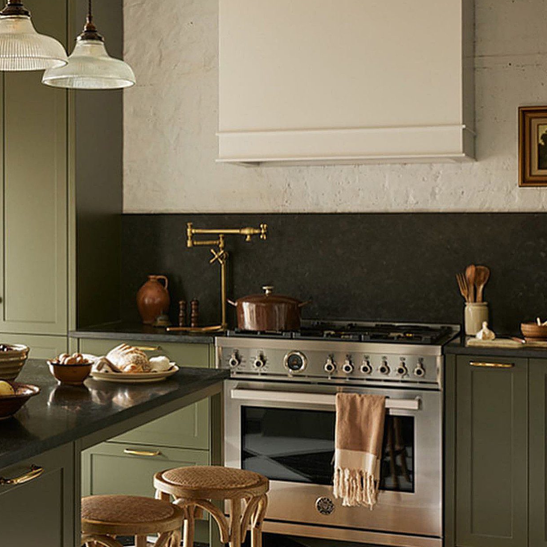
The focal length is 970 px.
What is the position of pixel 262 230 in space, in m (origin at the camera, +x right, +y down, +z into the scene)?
(-0.06, -0.22, 5.06)

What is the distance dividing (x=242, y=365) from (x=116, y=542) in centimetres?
181

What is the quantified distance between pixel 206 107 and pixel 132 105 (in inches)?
16.8

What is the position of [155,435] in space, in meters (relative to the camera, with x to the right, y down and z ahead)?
(-0.56, 0.77, 4.60)

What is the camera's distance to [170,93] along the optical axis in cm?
525

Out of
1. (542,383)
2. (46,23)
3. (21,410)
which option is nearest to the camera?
(21,410)

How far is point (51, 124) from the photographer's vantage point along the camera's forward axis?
4.84 meters

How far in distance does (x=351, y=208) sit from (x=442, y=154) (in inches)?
29.7

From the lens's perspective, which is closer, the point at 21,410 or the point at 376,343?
the point at 21,410

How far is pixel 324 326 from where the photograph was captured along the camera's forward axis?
4780mm

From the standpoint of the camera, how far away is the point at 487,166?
15.5 ft

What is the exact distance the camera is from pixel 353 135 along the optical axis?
14.5 feet

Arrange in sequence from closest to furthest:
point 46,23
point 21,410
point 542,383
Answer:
1. point 21,410
2. point 542,383
3. point 46,23

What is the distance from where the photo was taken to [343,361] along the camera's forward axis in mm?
4294

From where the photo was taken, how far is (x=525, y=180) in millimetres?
4661

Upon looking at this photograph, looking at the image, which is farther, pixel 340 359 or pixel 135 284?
pixel 135 284

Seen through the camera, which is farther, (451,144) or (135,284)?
(135,284)

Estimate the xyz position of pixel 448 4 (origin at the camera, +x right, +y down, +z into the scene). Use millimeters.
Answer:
(768, -1178, 4279)

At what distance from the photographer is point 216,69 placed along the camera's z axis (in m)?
5.15

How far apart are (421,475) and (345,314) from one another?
1.05 meters

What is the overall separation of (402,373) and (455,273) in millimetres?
803

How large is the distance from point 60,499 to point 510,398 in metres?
2.20

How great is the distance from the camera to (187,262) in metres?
5.25
